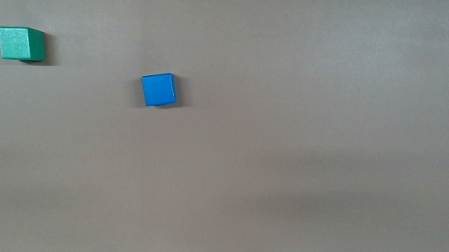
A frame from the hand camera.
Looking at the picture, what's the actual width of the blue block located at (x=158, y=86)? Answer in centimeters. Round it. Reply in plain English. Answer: For the blue block located at (x=158, y=86), the width is 5 centimeters.
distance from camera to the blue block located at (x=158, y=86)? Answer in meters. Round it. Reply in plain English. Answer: The distance from the camera to the blue block located at (x=158, y=86) is 0.52 meters.
